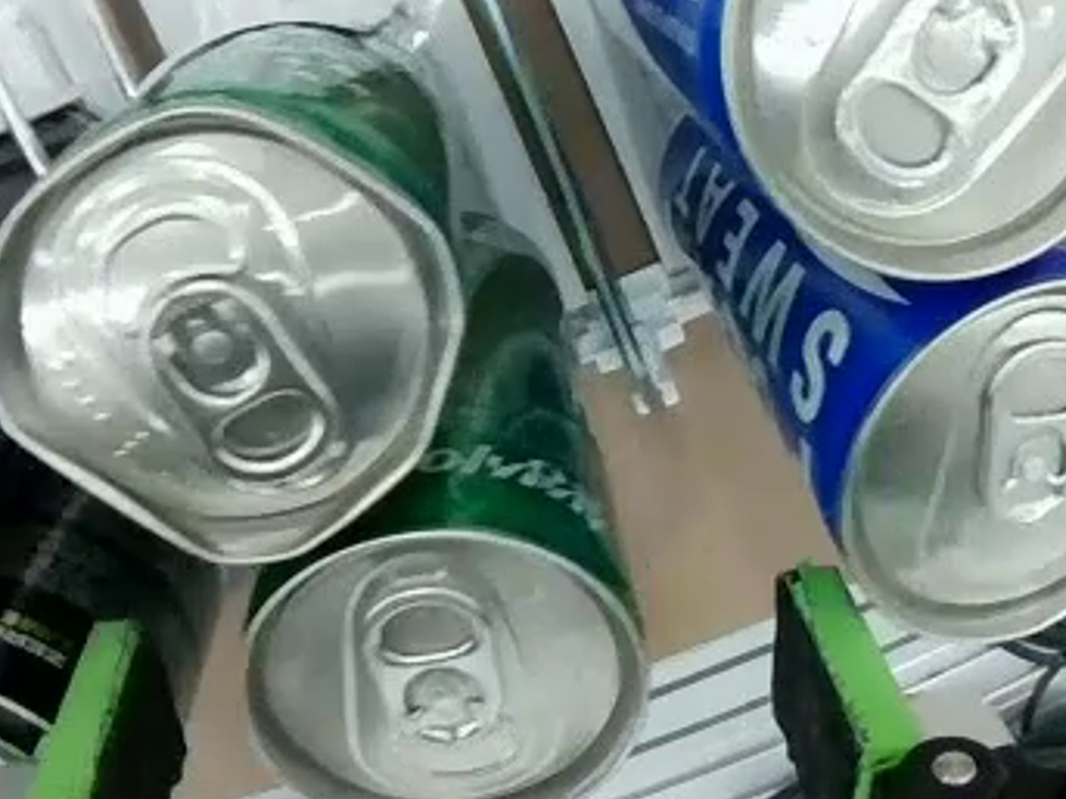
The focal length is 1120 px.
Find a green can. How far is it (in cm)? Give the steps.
Pixel: (219, 309)
Endpoints: (103, 128), (410, 467)
Apparent size = √((410 − 103)² + (467 − 128)²) = 457 px
Physical size ≈ 4.8 cm
Depth = focal length × physical size ÷ apparent size = 1120 × 4.8 ÷ 457 = 11.8 cm
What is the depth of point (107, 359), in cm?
11.4
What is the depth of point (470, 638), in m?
0.129
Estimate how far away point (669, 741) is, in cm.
50.0
